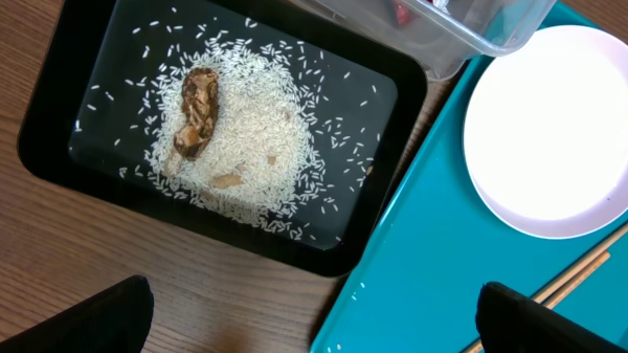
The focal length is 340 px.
> depth from camera for the spot at (411, 182)
Reply in plain English.
Measured from the camera, the spot at (411, 182) is 308 mm away.
> Find the distance between the spot at (547, 36) and the camera. Reply in plain English.
The camera is separated from the spot at (547, 36) by 288 mm.
> What depth does the camera see the spot at (477, 216) at? Reply in plain English.
The picture puts the spot at (477, 216) at a depth of 318 mm.
> Depth of the spot at (30, 243) from the viewer? Reply in plain English.
The spot at (30, 243) appears at a camera distance of 291 mm.
> How far does the spot at (434, 84) lie from the point of view of this shot? Reply in plain English.
The estimated depth of the spot at (434, 84) from the camera is 303 mm.
> distance from camera to the spot at (573, 84)? Reply in plain English.
The camera is separated from the spot at (573, 84) by 306 mm.
